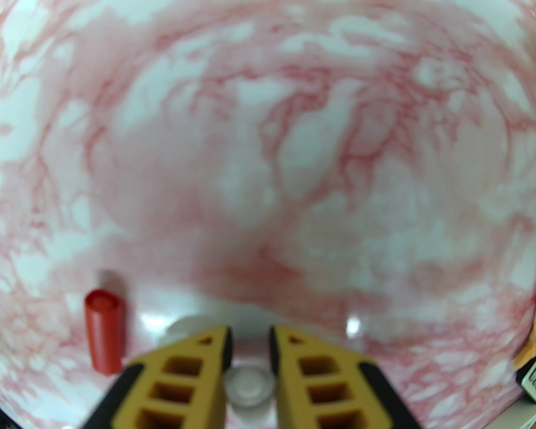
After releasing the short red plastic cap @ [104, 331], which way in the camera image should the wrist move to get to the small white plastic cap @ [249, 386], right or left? Right.
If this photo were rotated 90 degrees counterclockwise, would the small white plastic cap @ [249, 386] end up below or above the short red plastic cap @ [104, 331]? Above.
